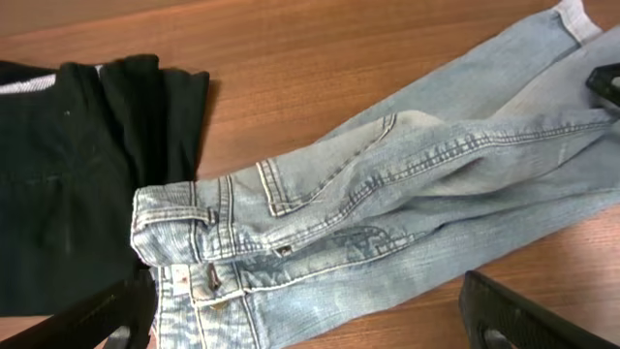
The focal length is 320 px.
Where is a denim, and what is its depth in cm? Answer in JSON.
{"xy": [470, 166], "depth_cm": 23.9}
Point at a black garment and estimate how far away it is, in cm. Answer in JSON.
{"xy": [100, 134], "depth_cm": 28.8}
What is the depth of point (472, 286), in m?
0.089
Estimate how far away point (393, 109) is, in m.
0.320
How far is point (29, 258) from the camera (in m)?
0.272
